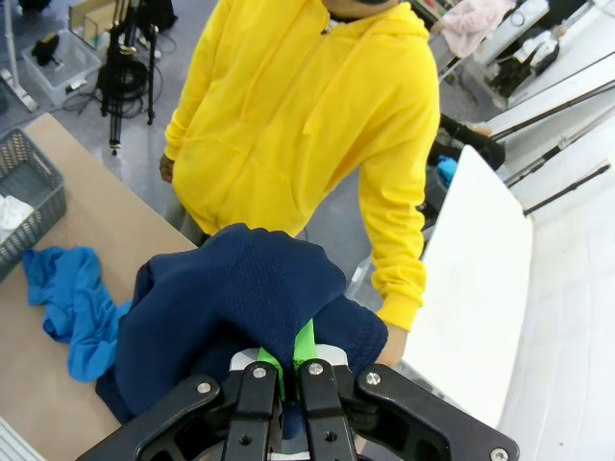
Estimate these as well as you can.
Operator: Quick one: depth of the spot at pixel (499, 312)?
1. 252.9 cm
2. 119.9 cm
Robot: 2.
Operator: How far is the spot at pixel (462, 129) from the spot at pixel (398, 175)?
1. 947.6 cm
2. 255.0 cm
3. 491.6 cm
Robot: 2.
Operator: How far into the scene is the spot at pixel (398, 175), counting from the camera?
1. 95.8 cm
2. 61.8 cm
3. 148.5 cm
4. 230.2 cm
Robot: 2.
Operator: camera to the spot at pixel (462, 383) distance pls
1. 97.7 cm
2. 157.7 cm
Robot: 1.
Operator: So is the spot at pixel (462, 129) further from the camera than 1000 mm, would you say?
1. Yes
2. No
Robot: 1.
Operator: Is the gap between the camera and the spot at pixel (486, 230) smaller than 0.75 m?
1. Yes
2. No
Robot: 2.
